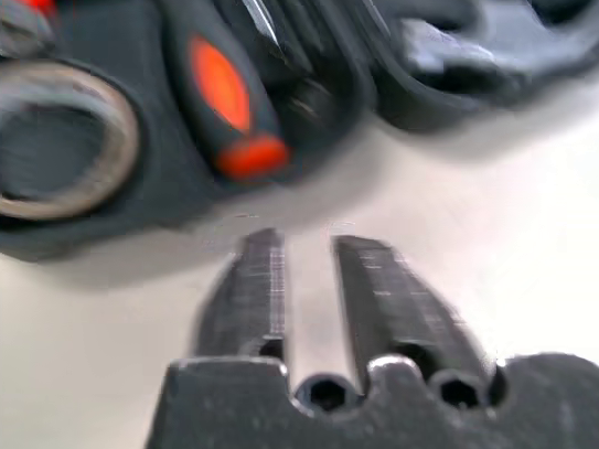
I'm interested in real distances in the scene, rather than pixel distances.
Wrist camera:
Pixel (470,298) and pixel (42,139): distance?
14.7 cm.

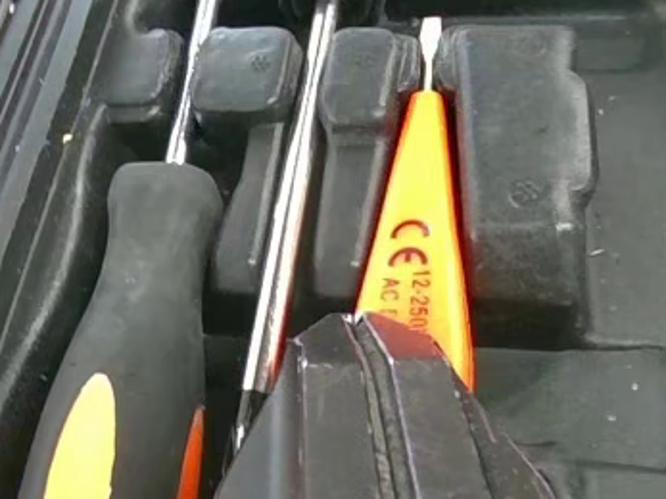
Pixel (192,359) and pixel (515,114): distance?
6.1 cm.

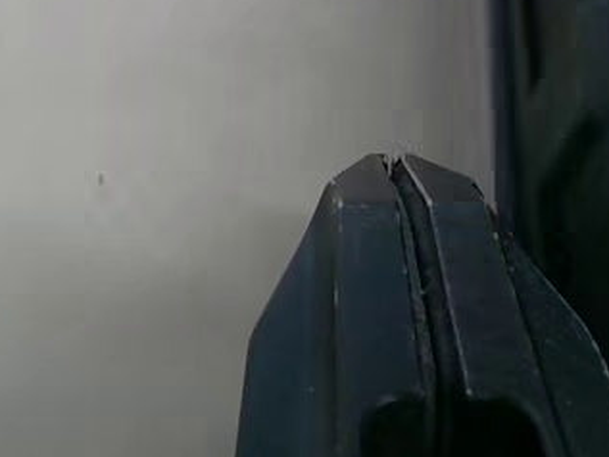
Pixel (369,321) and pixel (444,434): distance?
1.1 cm.

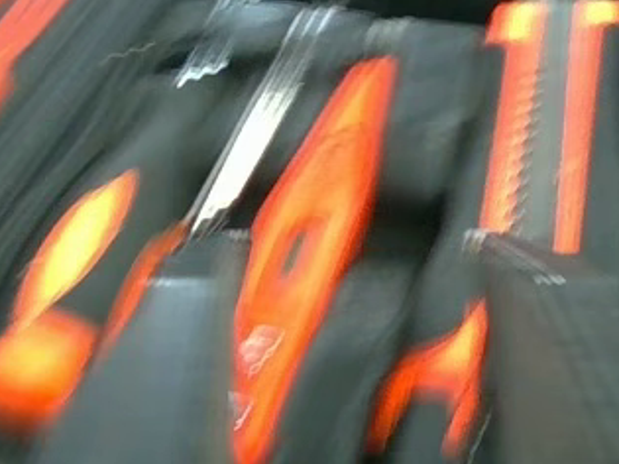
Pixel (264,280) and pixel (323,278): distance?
1.1 cm.

